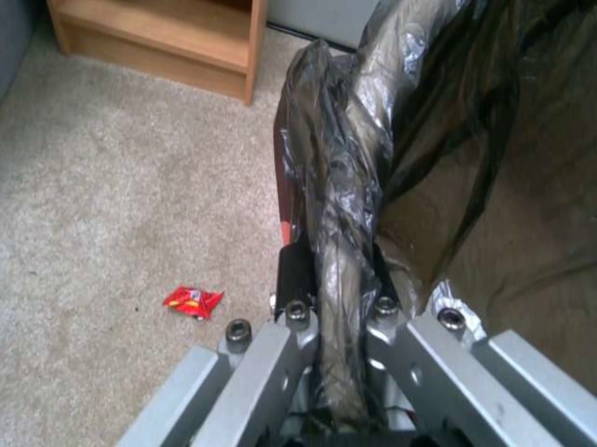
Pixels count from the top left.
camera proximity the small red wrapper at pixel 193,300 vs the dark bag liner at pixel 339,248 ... the dark bag liner
